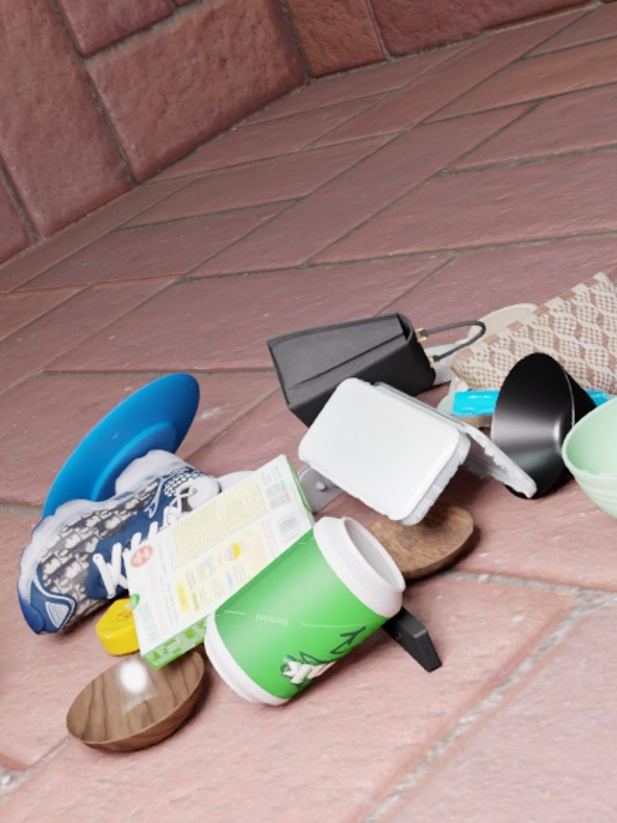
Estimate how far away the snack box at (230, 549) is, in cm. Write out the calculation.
Edge pixels: (133, 617), (308, 505)
Real size across the line of sight: about 17.0 cm
Apparent size = sqrt((308 - 133)^2 + (617 - 505)^2) = 208 px
Focal length: about 1290 px
Distance = focal length * real size / apparent size = 1290 * 17.0 / 208 = 105.4 cm
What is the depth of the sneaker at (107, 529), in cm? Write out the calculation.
Edge pixels: (19, 601), (218, 477)
Real size across the line of sight: about 22.5 cm
Apparent size = sqrt((218 - 19)^2 + (601 - 477)^2) = 234 px
Distance = focal length * real size / apparent size = 1290 * 22.5 / 234 = 124.0 cm
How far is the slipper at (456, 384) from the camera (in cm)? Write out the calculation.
Edge pixels: (521, 302), (469, 425)
Real size across the line of sight: about 13.7 cm
Apparent size = sqrt((521 - 469)^2 + (425 - 302)^2) = 134 px
Distance = focal length * real size / apparent size = 1290 * 13.7 / 134 = 131.9 cm
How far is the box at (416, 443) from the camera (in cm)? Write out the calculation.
Edge pixels: (331, 395), (533, 496)
Real size across the line of sight: about 19.7 cm
Apparent size = sqrt((533 - 331)^2 + (496 - 395)^2) = 226 px
Distance = focal length * real size / apparent size = 1290 * 19.7 / 226 = 112.4 cm
